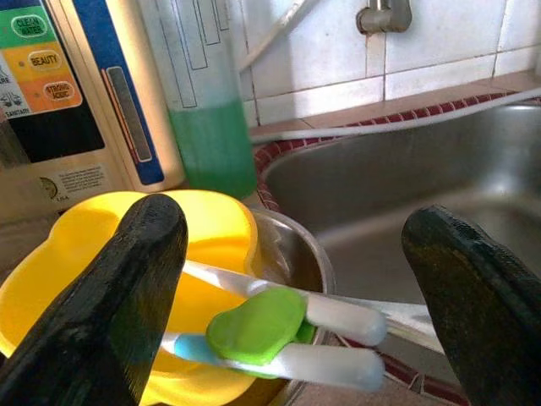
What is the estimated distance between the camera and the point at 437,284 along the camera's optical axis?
0.085 m

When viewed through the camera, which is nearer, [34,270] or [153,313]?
[153,313]

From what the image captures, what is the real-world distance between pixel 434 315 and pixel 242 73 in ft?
1.304

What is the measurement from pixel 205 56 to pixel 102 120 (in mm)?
86

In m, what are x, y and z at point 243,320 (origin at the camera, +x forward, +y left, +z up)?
(0.093, 0.008, -0.032)

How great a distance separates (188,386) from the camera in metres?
0.105

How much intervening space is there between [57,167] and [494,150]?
1.674ft

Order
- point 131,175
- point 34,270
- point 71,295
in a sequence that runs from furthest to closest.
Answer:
point 131,175 → point 34,270 → point 71,295

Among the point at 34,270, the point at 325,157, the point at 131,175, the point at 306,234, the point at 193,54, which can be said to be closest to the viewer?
the point at 34,270

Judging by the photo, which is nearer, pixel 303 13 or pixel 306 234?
pixel 306 234

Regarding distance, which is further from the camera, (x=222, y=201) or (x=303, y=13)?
(x=303, y=13)

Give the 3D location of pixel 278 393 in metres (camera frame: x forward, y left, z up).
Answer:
(0.113, -0.001, -0.064)

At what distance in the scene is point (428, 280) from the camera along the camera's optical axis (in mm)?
89

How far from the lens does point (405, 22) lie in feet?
1.267

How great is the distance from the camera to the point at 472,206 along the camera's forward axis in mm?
489

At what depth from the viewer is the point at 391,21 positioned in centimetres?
38.6

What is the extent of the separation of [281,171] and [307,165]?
38mm

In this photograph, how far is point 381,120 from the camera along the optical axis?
43.0 centimetres

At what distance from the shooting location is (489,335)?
6.6cm

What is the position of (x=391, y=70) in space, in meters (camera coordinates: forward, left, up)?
(0.485, -0.166, 0.185)

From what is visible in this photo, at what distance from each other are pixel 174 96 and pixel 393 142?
0.946 feet

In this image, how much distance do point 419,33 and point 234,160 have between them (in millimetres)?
364

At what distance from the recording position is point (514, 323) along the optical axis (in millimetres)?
60
